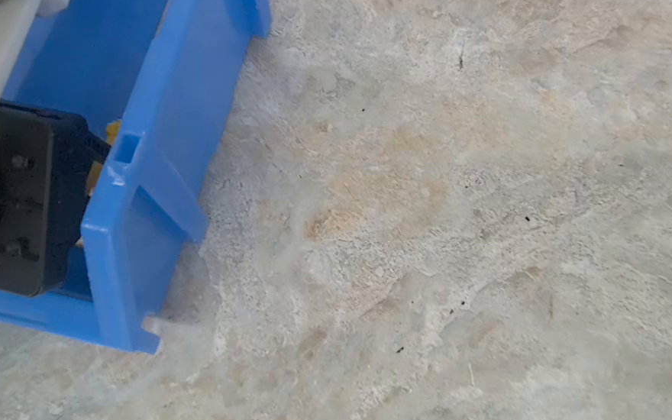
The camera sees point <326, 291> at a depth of 30 cm.
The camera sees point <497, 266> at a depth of 30 cm.
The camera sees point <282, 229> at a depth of 31 cm.
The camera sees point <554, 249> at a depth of 30 cm.
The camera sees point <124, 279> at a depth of 22 cm.
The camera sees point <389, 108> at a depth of 33 cm.
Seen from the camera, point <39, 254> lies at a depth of 21 cm.
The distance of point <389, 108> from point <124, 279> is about 19 cm.
